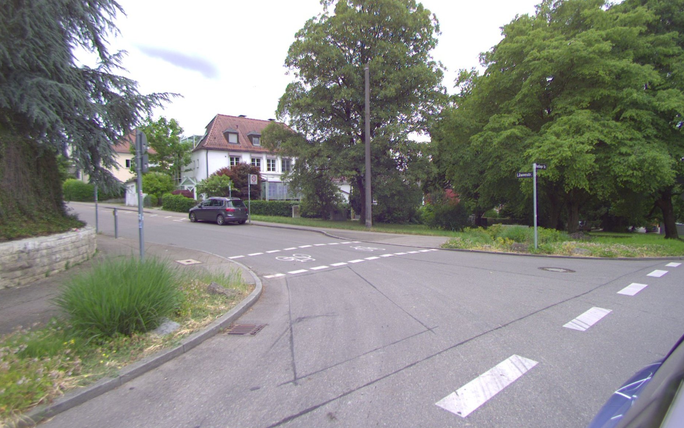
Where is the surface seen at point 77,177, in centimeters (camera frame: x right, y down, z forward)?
(-775, -104, 1052)

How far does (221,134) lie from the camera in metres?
41.4

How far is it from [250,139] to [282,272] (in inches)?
1440

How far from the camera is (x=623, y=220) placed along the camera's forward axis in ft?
162

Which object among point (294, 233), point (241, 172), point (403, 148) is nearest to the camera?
point (294, 233)

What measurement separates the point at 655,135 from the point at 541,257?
489 inches

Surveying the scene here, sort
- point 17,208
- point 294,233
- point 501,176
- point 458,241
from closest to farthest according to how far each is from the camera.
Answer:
1. point 17,208
2. point 458,241
3. point 294,233
4. point 501,176

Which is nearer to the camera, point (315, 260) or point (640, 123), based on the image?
point (315, 260)

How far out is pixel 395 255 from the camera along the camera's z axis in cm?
1131

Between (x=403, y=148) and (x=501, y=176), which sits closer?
(x=403, y=148)

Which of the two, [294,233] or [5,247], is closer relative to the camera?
[5,247]

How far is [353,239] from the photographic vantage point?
51.8ft

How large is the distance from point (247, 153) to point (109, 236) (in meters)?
26.5

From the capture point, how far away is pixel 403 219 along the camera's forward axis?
3403 cm

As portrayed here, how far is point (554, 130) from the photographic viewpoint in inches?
731

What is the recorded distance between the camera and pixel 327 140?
2585cm

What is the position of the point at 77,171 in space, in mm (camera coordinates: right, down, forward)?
(-7734, -1195, 10498)

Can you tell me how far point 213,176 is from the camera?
106ft

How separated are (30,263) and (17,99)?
3.20 meters

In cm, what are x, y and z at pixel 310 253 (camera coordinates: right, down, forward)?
(-103, 123, 1189)

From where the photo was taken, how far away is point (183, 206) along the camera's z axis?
1189 inches

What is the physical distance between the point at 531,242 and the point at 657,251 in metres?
3.90

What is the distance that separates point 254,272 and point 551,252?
9.88m
